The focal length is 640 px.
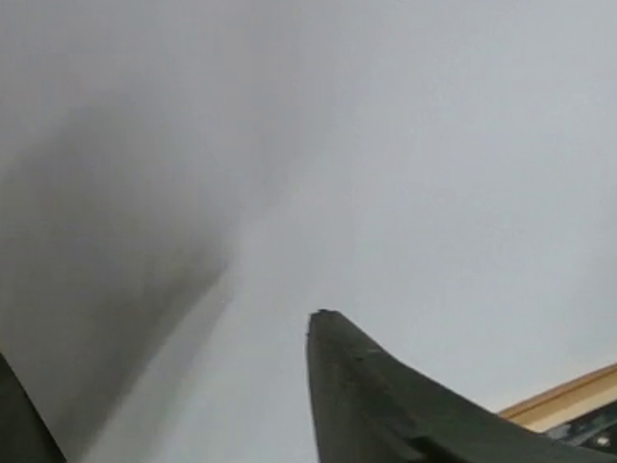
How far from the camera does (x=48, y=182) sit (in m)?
0.17

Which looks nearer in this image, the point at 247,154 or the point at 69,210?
the point at 69,210

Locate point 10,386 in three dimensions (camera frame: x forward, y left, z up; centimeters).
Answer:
(9.1, 4.4, -2.3)

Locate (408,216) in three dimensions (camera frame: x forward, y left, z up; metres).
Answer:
(0.257, -0.038, 0.006)

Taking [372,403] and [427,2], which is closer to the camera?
[372,403]

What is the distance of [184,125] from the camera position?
18.7 cm

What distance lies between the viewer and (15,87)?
157 mm

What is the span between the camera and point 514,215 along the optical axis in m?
0.28

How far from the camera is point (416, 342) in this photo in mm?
300

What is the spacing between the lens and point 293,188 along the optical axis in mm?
220

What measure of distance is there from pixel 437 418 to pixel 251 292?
15.0 centimetres

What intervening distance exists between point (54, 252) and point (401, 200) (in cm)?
13.0

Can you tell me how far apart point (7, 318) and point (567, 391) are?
303 mm

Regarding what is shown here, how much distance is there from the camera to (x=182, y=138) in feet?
0.62

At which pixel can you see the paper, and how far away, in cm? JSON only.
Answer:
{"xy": [161, 344], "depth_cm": 22.2}

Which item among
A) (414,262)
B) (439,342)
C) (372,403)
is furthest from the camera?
(439,342)

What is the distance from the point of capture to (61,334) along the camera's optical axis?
119 mm

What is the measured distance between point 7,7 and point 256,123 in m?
0.08
